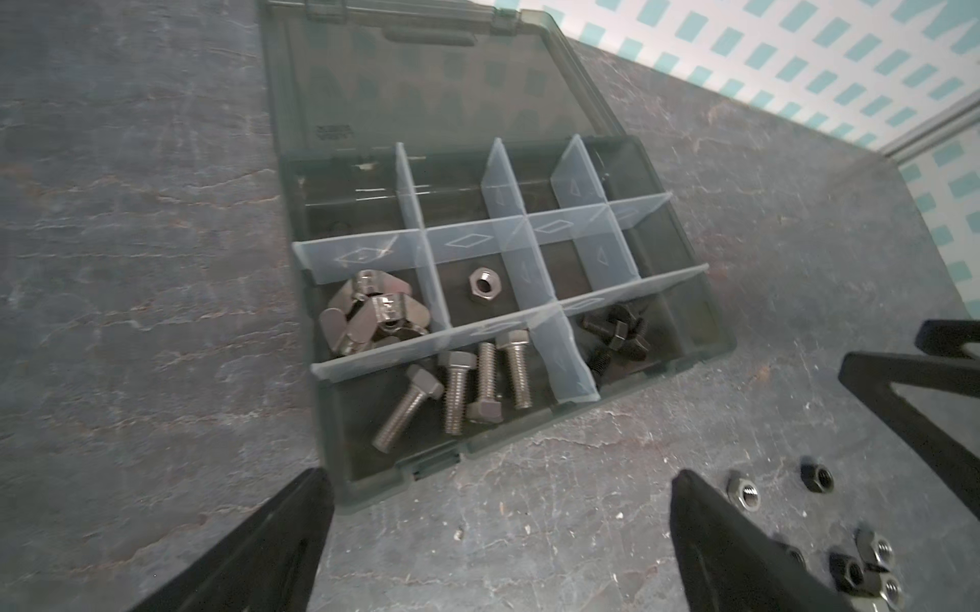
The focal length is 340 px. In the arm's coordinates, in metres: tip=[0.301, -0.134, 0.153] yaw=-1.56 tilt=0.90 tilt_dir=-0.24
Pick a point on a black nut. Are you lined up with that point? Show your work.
Black nut: pixel (818, 479)
Going straight down, the gripper lands at: (438, 473)
Gap right in the image ≈ 0.344 m
Gap up in the image ≈ -0.016 m
Image right, in the arm's axes = (cos(yaw), sin(yaw)) = (cos(-1.56), sin(-1.56)) = (0.011, -1.000)
Image up, in the arm's axes = (-sin(yaw), cos(yaw)) = (1.000, 0.011)
Move = gap right × image right + gap up × image up = 0.344 × (0.011, -1.000) + (-0.016) × (1.000, 0.011) = (-0.012, -0.344) m
Target = tip + move = (0.301, -0.134) + (-0.012, -0.344) = (0.289, -0.478) m
Distance to move = √((-0.012)² + (-0.344)²) = 0.344 m
Lined up (within 0.02 m)? 0.344 ≥ 0.02, so no
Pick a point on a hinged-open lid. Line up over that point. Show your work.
Hinged-open lid: pixel (434, 75)
Going straight down, the gripper lands at: (438, 473)
Gap right in the image ≈ -0.016 m
Gap up in the image ≈ 0.327 m
Image right, in the arm's axes = (cos(yaw), sin(yaw)) = (cos(-1.56), sin(-1.56)) = (0.011, -1.000)
Image up, in the arm's axes = (-sin(yaw), cos(yaw)) = (1.000, 0.011)
Move = gap right × image right + gap up × image up = -0.016 × (0.011, -1.000) + 0.327 × (1.000, 0.011) = (0.327, 0.020) m
Target = tip + move = (0.301, -0.134) + (0.327, 0.020) = (0.628, -0.114) m
Distance to move = √(0.327² + 0.020²) = 0.328 m
Lined up before moving (within 0.02 m)? 0.328 ≥ 0.02, so no
